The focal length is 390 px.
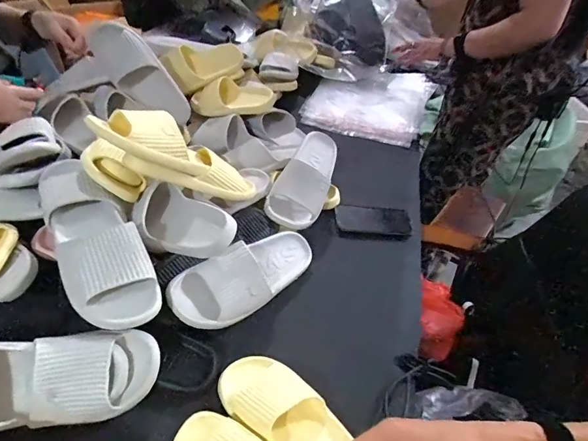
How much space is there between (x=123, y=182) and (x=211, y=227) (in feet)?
0.572

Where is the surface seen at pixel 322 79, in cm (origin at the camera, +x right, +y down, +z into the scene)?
(8.5, -43.3, 119.8)

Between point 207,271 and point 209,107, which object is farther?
point 209,107

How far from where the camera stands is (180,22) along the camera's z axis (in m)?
1.524

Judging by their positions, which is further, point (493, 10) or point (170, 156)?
point (493, 10)

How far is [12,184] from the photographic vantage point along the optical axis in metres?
0.647

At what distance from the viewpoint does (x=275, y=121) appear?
100.9 cm

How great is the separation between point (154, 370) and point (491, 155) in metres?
1.165

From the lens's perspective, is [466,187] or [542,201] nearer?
[466,187]

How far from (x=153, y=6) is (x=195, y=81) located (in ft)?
2.500

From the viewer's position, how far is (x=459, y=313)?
0.893 metres

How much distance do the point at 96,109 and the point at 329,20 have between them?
797 mm

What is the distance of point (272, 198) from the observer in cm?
78.8

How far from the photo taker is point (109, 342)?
0.512 m

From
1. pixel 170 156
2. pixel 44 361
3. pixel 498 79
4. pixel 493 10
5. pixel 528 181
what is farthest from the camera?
pixel 528 181

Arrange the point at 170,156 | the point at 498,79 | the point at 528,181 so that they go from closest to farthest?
the point at 170,156, the point at 498,79, the point at 528,181

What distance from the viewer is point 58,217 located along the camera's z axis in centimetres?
57.1

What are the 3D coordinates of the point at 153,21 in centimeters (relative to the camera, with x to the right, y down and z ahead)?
(-57.5, -81.1, 156.4)

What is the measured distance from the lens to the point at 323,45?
119.9 cm

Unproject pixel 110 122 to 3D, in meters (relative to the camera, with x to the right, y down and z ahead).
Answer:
(-0.283, -0.151, 0.591)

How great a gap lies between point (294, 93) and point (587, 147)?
193.1cm

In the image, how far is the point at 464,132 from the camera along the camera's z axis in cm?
120.6

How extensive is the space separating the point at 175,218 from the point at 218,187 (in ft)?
0.283
